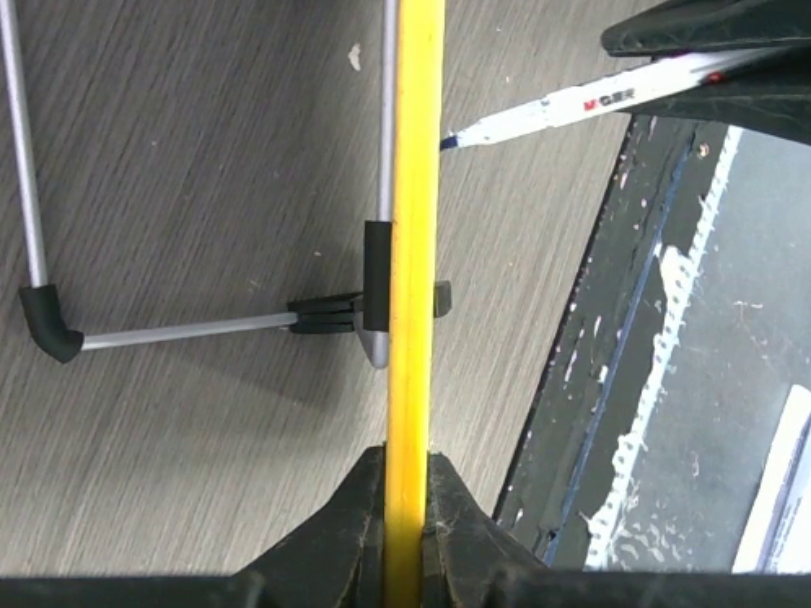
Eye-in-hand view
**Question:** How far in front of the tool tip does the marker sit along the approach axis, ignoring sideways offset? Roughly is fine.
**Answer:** approx. 12 cm

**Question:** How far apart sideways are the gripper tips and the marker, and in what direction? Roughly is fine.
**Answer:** right by 8 cm

